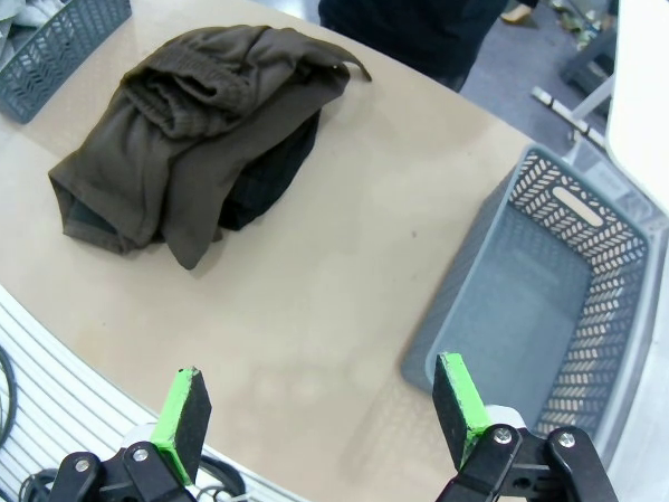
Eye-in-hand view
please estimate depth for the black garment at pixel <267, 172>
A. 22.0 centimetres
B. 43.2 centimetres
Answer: B.
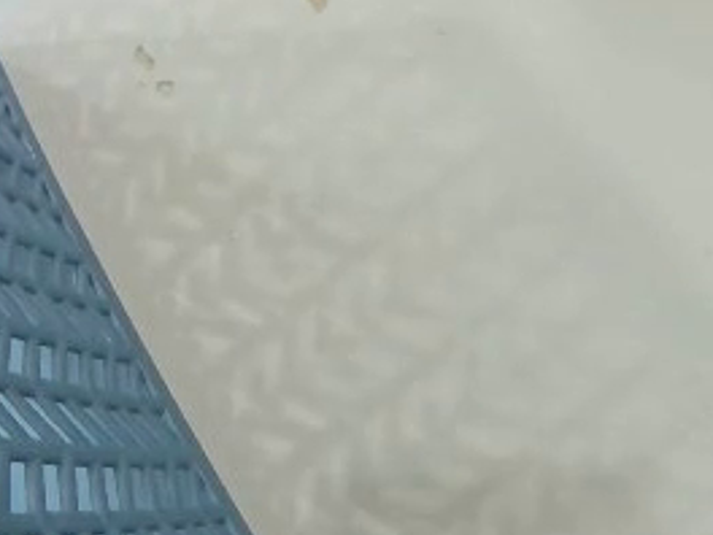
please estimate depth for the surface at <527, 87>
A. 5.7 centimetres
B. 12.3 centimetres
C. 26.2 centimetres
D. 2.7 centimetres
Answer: C.
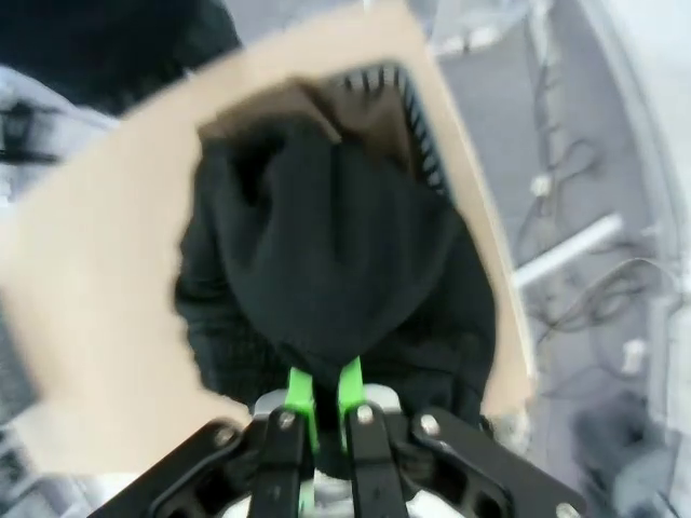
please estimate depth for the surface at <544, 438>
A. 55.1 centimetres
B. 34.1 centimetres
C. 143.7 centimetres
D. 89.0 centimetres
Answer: C.
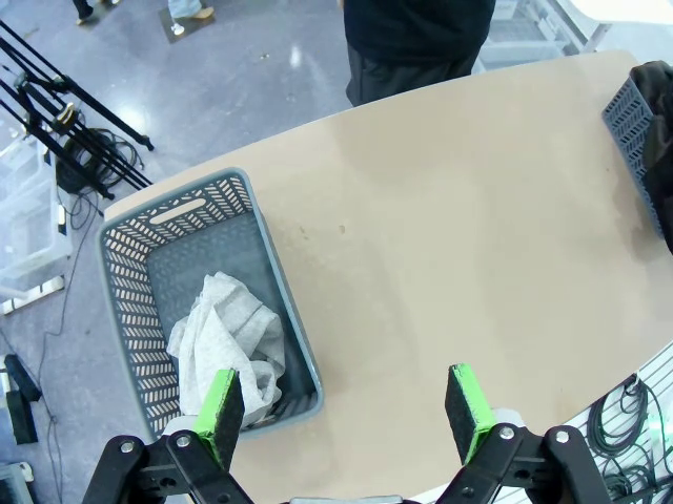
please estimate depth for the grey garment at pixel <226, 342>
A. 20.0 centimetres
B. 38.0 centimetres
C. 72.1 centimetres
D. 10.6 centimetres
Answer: B.
